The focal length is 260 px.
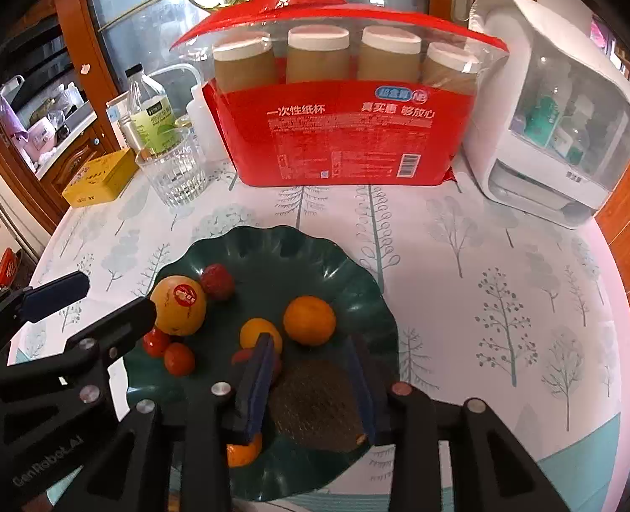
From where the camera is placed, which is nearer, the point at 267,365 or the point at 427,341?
the point at 267,365

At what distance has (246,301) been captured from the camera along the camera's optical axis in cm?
22.5

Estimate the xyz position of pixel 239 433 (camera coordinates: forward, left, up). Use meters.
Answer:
(0.061, 0.022, -0.053)

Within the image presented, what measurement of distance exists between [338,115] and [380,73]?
60mm

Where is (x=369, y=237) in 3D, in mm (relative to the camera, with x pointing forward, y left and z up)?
(268, -57, 20)

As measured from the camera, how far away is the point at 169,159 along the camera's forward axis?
27.3 cm

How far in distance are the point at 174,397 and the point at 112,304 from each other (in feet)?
0.497

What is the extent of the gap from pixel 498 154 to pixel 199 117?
394 mm

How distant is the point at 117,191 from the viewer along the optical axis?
352mm

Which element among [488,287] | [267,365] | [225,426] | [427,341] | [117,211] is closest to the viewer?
[225,426]

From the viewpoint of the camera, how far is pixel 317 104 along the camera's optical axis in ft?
0.685

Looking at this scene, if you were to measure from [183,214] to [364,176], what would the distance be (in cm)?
23.9

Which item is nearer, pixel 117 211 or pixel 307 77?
pixel 307 77

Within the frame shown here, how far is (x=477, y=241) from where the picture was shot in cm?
25.9

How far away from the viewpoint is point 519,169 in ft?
0.731

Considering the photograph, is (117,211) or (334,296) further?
(117,211)

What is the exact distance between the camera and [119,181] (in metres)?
0.355

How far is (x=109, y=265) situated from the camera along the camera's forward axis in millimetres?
269

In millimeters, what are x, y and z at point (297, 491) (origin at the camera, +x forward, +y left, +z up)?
(121, 11, -161)

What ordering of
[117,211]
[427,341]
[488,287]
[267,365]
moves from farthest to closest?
[117,211] > [488,287] > [427,341] > [267,365]

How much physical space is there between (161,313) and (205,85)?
0.221 m

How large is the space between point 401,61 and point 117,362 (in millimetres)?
407

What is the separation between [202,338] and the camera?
0.207m
